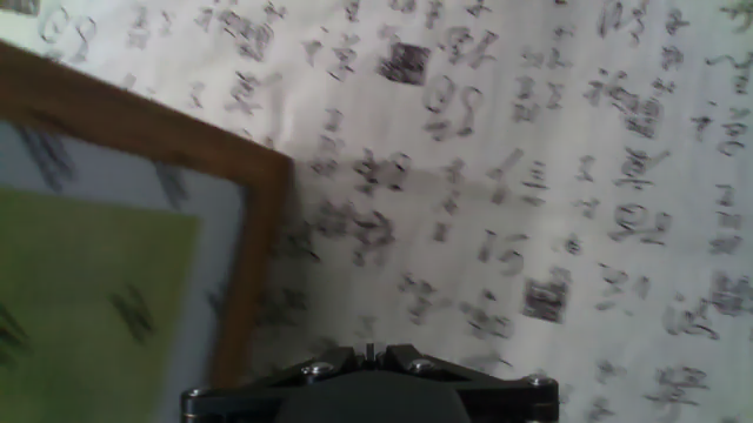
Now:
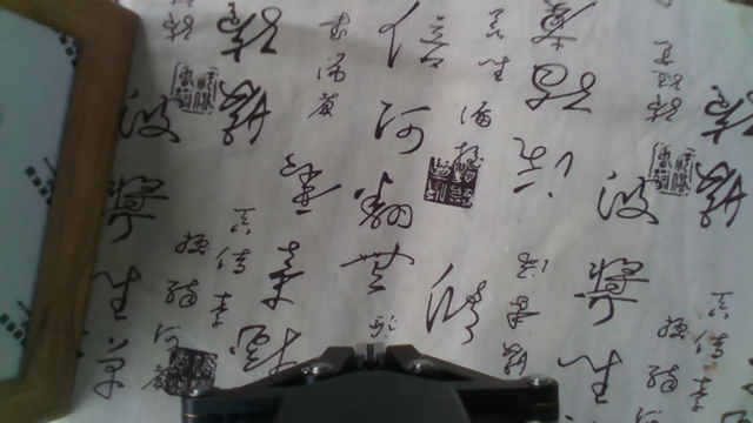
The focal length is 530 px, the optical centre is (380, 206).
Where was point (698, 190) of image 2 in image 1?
[751, 313]
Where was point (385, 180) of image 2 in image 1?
[489, 297]
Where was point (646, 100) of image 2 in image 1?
[709, 236]
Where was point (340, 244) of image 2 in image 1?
[451, 351]
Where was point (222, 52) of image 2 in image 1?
[357, 188]
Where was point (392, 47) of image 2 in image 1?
[496, 187]
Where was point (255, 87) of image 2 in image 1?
[383, 218]
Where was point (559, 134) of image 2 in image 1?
[636, 263]
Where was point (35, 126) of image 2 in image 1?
[219, 258]
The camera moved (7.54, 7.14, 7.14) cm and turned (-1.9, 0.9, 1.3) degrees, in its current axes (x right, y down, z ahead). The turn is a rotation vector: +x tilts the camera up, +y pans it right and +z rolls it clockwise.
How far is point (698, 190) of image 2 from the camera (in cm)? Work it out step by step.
In image 1: (751, 313)
Lens distortion: small
Corrected for the turn = (751, 313) rotated by (1.9, -0.9, -1.3) degrees = (739, 286)
Disparity in y = 286 − 190 = 96 px
Pixels from centre = 286 − 206 = 80 px
Depth = (focal length × move down − pixels from centre × move ahead) ÷ disparity = (530 × 7.14 − 80 × 7.14) ÷ 96 = (3784.2 − 571.2) ÷ 96 = 3213 ÷ 96 = 33.5 cm
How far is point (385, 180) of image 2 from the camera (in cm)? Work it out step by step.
In image 1: (489, 297)
Lens distortion: small
Corrected for the turn = (489, 297) rotated by (1.9, -0.9, -1.3) degrees = (482, 276)
Disparity in x = 482 − 385 = 97 px
Pixels from centre = 482 − 380 = 102 px
Depth = (focal length × move right − pixels from centre × move ahead) ÷ disparity = (530 × 7.54 − 102 × 7.14) ÷ 97 = (3996.2 − 728.28) ÷ 97 = 3267.92 ÷ 97 = 33.7 cm
